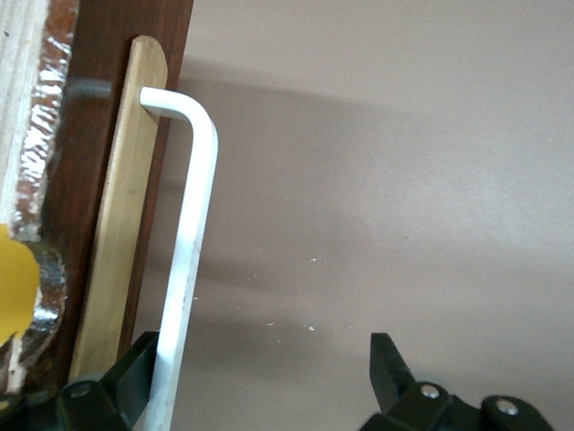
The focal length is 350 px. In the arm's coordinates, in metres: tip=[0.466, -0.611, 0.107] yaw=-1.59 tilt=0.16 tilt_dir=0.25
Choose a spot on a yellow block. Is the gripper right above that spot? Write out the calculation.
Yellow block: at (13, 287)
Where the gripper would land: (283, 306)
Offset right in the picture ≈ -0.089 m
Offset up in the picture ≈ 0.037 m
Picture right, in the arm's axes = (cos(yaw), sin(yaw)) = (cos(-1.59), sin(-1.59)) = (-0.019, -1.000)
Picture up, in the arm's axes = (-sin(yaw), cos(yaw)) = (1.000, -0.019)
Move = offset right × picture right + offset up × picture up = -0.089 × (-0.019, -1.000) + 0.037 × (1.000, -0.019) = (0.039, 0.088) m
Goal = tip + move = (0.466, -0.611) + (0.039, 0.088) = (0.505, -0.523) m
Length of the move = √(0.039² + 0.088²) = 0.096 m
Lined up (within 0.02 m)? 0.096 ≥ 0.02, so no
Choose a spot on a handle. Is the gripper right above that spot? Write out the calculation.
Handle: at (193, 225)
Where the gripper would land: (283, 306)
Offset right in the picture ≈ -0.023 m
Offset up in the picture ≈ 0.059 m
Picture right, in the arm's axes = (cos(yaw), sin(yaw)) = (cos(-1.59), sin(-1.59)) = (-0.019, -1.000)
Picture up, in the arm's axes = (-sin(yaw), cos(yaw)) = (1.000, -0.019)
Move = offset right × picture right + offset up × picture up = -0.023 × (-0.019, -1.000) + 0.059 × (1.000, -0.019) = (0.059, 0.022) m
Goal = tip + move = (0.466, -0.611) + (0.059, 0.022) = (0.525, -0.589) m
Length of the move = √(0.059² + 0.022²) = 0.063 m
Lined up (within 0.02 m)? 0.063 ≥ 0.02, so no
